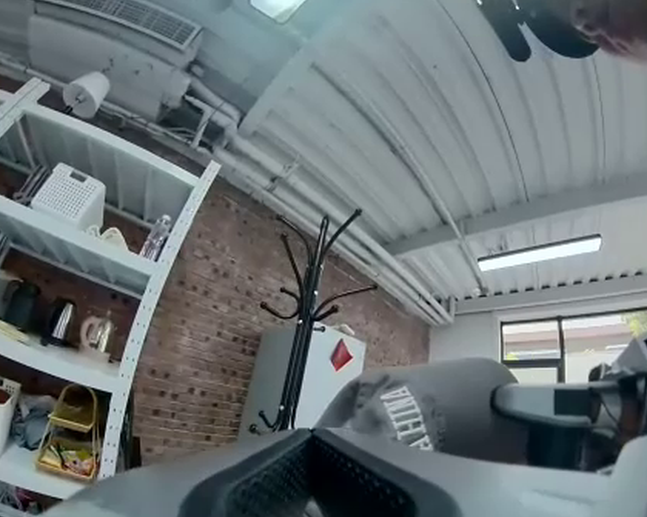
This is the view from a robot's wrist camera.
1. Quick check: how far is pixel x=459, y=236 from pixel x=159, y=488? I need it in m. Roughly is fine. Tell me briefly.
My estimate is 2.4 m.
2. Going by depth from the camera, is pixel x=156, y=425 the nearer one relative to pixel x=450, y=160? Return a boolean.
true
3. Please tell me the depth of pixel x=331, y=223 as seen from the camera. I need it in m. Roughly is fine. Tell me briefly.
Its depth is about 2.0 m.
